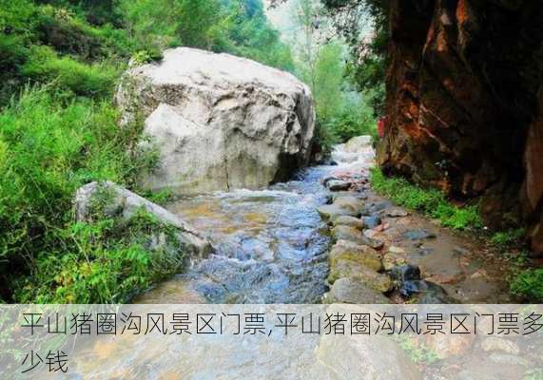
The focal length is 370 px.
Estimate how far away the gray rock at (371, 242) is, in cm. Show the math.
Edges: (362, 236), (383, 246)
Physical span ≈ 27.4 cm
Span in pixels = √((383 - 362)² + (246 - 236)²) = 23 px
Depth = focal length × physical span / span in pixels = 370 × 27.4 / 23 = 440.8 cm
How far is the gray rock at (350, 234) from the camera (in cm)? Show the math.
Edges: (331, 232), (363, 236)
Physical span ≈ 38.2 cm
Span in pixels = √((363 - 331)² + (236 - 232)²) = 32 px
Depth = focal length × physical span / span in pixels = 370 × 38.2 / 32 = 441.7 cm
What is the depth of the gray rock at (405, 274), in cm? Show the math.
Edges: (389, 274), (420, 271)
Physical span ≈ 28.9 cm
Span in pixels = √((420 - 389)² + (274 - 271)²) = 31 px
Depth = focal length × physical span / span in pixels = 370 × 28.9 / 31 = 344.9 cm
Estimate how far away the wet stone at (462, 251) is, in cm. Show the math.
Edges: (452, 249), (470, 253)
Physical span ≈ 18.9 cm
Span in pixels = √((470 - 452)² + (253 - 249)²) = 18 px
Depth = focal length × physical span / span in pixels = 370 × 18.9 / 18 = 388.5 cm
